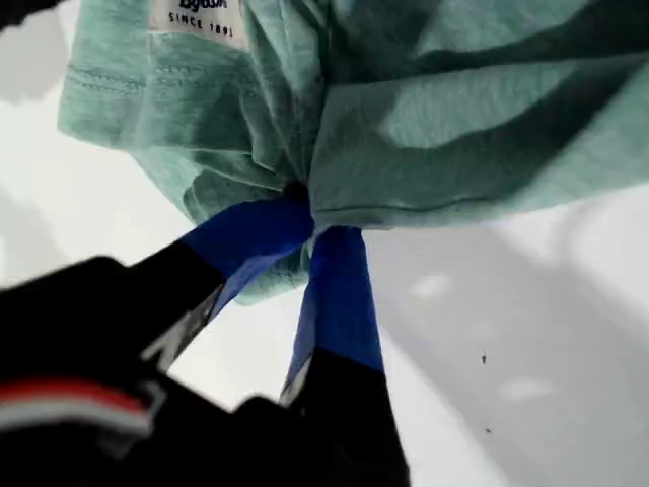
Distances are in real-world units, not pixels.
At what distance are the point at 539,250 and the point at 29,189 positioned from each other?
22.0 cm

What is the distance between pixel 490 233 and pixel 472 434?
7.6cm

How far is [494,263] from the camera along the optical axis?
118 mm

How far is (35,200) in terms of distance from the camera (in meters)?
0.234

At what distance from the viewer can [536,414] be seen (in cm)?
13.7

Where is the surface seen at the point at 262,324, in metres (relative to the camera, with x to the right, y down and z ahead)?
(-0.022, 0.030, 0.186)

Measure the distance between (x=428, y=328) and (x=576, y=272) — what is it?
44 mm

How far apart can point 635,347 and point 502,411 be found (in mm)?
45

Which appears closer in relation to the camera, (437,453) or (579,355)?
(579,355)

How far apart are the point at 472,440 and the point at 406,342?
0.041m

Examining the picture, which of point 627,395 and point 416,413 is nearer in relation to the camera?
point 627,395

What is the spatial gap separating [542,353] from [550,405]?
1.8 centimetres

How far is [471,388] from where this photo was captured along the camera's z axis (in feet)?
0.477

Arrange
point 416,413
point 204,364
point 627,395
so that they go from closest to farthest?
point 627,395
point 416,413
point 204,364

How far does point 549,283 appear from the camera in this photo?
113mm

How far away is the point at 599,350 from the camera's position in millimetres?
116

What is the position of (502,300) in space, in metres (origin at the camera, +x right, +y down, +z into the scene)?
(0.044, 0.014, 0.123)

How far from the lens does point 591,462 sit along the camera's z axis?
137mm

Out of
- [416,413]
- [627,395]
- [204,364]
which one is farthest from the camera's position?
[204,364]

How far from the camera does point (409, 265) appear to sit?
0.132m

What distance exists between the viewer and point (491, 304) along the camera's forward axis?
12.5cm

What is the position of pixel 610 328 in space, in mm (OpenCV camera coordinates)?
(64, 19, 112)
